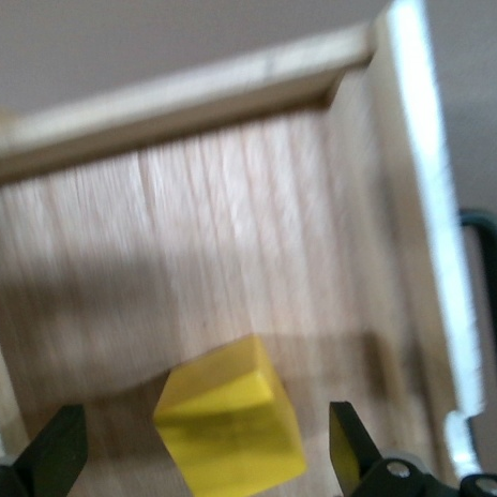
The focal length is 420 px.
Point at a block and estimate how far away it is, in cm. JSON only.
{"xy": [224, 415], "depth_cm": 16.4}
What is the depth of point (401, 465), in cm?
10.5
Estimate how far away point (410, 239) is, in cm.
15.2
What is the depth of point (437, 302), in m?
0.143
